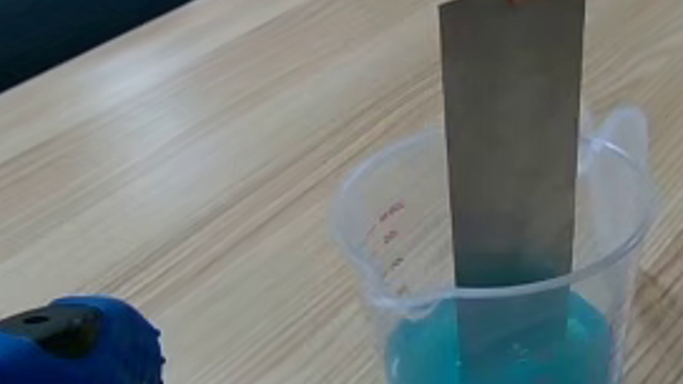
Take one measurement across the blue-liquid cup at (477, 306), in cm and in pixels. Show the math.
Actual size ≈ 7.6 cm
Edges: (367, 303), (628, 311)
Size in the image = sqrt((628 - 367)^2 + (311 - 303)^2) = 261 px
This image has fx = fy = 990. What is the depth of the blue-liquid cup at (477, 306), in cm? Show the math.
Depth = focal length * actual size / size in the image = 990 * 7.6 / 261 = 28.8 cm
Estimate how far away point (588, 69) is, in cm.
54.0
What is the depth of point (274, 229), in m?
0.436
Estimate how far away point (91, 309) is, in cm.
9.7
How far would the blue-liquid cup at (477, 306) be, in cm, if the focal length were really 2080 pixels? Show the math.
Depth = focal length * actual size / size in the image = 2080 * 7.6 / 261 = 60.6 cm
